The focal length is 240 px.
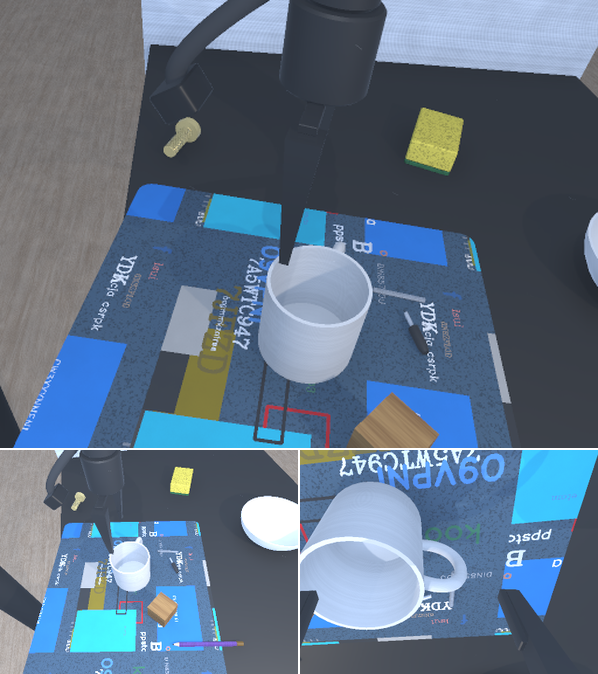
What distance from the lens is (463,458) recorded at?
7.36 inches

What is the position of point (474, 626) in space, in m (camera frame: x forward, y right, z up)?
(0.332, 0.030, -0.081)

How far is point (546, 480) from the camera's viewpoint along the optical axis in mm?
209

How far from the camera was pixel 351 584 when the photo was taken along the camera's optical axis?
20.7 cm

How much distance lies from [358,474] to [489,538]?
0.134m

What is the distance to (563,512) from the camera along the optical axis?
23.2 cm

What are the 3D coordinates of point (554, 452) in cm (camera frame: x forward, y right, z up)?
(19.4, 7.9, 8.5)

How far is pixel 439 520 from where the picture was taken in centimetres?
22.1

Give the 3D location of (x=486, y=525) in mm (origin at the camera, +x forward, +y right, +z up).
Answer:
(231, 33, 34)

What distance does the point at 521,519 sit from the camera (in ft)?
0.759

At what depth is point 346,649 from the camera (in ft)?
1.128

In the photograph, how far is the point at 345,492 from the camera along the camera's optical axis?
0.177m

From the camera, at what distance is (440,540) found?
23.6 cm
